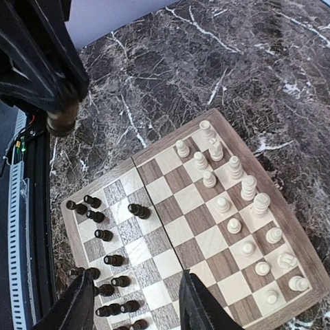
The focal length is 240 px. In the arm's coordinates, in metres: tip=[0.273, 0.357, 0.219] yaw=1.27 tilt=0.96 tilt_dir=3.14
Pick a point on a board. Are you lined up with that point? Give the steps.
Board: at (187, 230)
Spot straight below the gripper: (200, 274)
Gap right in the picture ≈ -0.010 m
Gap up in the picture ≈ 0.055 m
Picture right, in the arm's axes = (cos(yaw), sin(yaw)) = (cos(1.27), sin(1.27)) = (0.296, 0.955)
Picture up, in the arm's axes = (-sin(yaw), cos(yaw)) = (-0.955, 0.296)
Move = gap right × picture right + gap up × picture up = -0.010 × (0.296, 0.955) + 0.055 × (-0.955, 0.296) = (-0.055, 0.007) m
Goal = tip + move = (0.273, 0.357) + (-0.055, 0.007) = (0.218, 0.364) m
Distance to move = √((-0.055)² + 0.007²) = 0.055 m
Lined up (within 0.02 m)? 0.055 ≥ 0.02, so no
